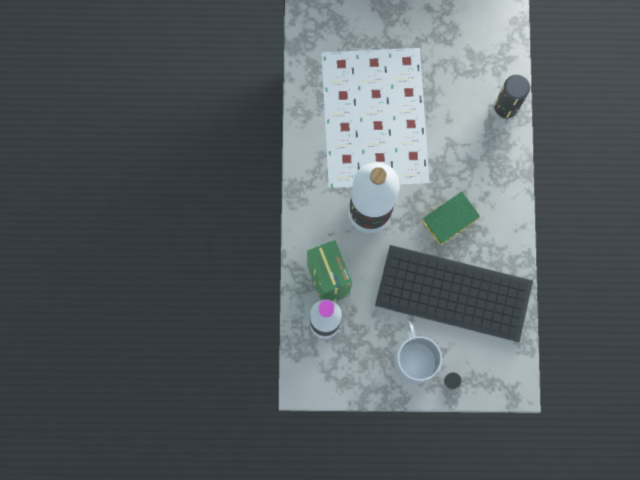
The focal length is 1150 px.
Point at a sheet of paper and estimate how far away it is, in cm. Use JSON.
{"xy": [374, 114], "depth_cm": 242.7}
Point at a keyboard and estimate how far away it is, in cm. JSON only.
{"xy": [454, 293], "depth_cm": 233.7}
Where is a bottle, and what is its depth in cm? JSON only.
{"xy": [373, 197], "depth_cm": 212.7}
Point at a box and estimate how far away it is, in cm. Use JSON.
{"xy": [329, 272], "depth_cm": 218.1}
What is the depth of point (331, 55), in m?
2.452
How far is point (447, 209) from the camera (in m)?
2.363
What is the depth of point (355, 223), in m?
2.347
